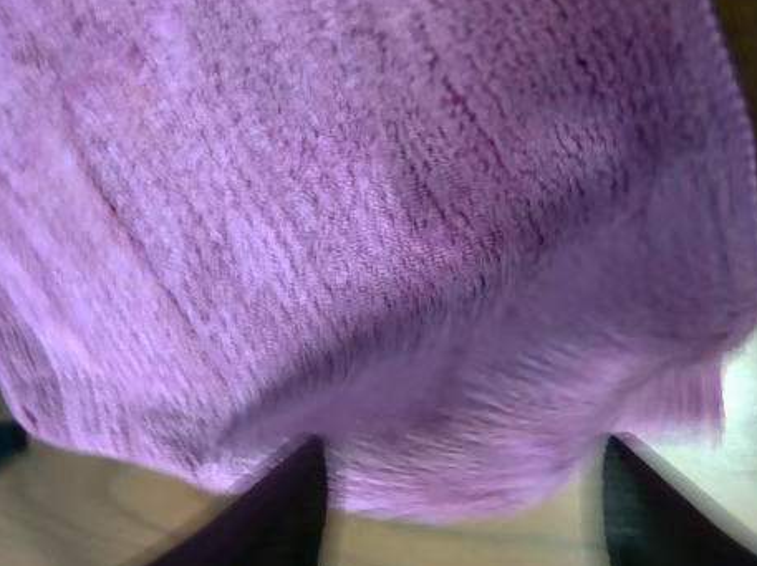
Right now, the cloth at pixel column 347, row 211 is 6.8 cm from the gripper tips.
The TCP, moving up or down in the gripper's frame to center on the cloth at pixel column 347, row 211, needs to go 3.1 cm up.
